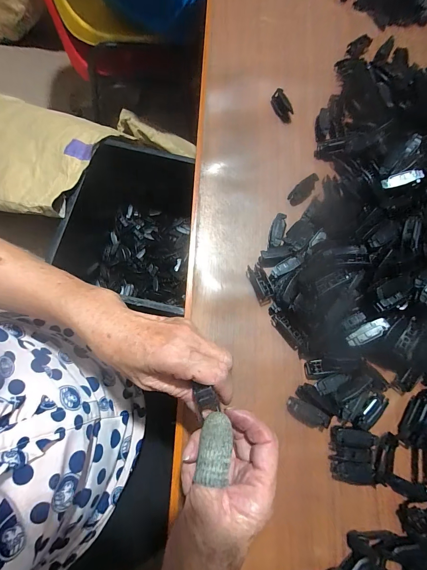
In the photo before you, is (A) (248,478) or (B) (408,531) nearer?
(A) (248,478)

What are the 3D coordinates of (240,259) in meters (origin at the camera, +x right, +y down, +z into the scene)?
(0.037, -0.034, 0.371)

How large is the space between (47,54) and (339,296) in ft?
5.29

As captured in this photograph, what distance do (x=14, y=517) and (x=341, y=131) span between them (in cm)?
59.6

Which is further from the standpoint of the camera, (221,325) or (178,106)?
(178,106)

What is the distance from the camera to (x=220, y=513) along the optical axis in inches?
7.17

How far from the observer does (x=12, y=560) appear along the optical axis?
0.687 ft

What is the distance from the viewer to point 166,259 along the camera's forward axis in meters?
0.94

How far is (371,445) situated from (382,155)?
14.86 inches

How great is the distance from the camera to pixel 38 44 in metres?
1.16

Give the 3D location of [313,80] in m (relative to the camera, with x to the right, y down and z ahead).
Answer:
(0.168, -0.343, 0.461)

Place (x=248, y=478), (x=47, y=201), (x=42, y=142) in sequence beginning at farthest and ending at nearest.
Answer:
(x=42, y=142) > (x=47, y=201) > (x=248, y=478)

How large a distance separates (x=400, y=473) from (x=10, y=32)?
6.099ft

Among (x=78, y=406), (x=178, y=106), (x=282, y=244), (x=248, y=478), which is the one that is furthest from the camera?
(x=178, y=106)

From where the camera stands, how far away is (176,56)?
0.75 m

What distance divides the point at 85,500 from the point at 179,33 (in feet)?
3.22

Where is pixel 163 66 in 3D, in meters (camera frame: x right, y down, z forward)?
(-0.140, -0.612, 0.769)

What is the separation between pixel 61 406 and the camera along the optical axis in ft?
0.91

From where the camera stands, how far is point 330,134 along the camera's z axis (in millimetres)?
424

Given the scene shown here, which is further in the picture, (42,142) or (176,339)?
(42,142)

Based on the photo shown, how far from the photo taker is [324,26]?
510mm

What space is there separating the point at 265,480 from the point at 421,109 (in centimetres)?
50.4

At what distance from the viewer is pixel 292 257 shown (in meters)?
0.36
